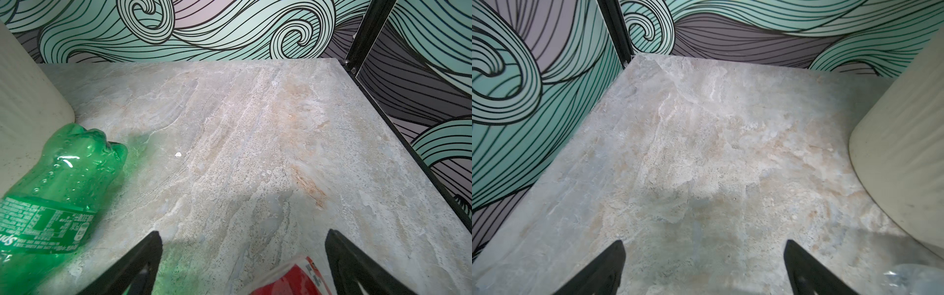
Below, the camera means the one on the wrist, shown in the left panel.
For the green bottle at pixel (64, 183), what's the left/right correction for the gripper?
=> 14.6 centimetres left
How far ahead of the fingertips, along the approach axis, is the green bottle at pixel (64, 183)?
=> 4.9 centimetres
